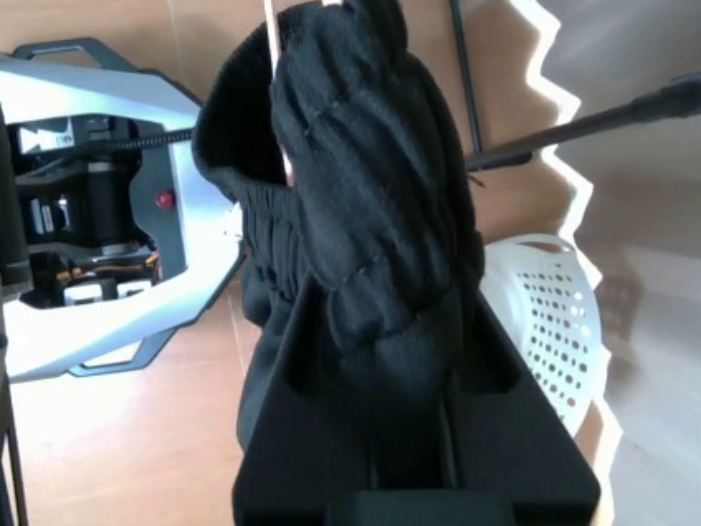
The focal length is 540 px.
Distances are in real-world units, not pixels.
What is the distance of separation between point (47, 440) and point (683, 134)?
52.96 inches

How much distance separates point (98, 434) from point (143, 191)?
1.890 feet

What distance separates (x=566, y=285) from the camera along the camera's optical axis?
0.98 m

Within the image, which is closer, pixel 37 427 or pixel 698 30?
pixel 698 30

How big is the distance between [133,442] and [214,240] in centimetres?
54.0

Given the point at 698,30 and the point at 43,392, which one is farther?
the point at 43,392

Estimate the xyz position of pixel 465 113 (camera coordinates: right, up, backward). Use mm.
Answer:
(260, 342, -1206)

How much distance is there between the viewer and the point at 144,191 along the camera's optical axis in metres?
0.94

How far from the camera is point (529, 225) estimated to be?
1248 mm

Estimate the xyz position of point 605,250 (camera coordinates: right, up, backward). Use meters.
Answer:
(0.560, 0.028, -1.175)

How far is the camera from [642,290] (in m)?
1.07

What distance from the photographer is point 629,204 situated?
1.06m

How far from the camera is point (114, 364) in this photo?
90.4 cm

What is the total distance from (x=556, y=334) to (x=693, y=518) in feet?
1.46

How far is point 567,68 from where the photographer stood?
3.655 feet

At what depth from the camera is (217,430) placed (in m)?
1.20

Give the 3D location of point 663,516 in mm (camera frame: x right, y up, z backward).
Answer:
(667, -541, -1145)

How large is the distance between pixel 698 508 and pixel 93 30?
1.56 metres

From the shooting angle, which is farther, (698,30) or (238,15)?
(238,15)

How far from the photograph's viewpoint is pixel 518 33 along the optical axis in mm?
1198

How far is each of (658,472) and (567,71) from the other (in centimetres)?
87.3
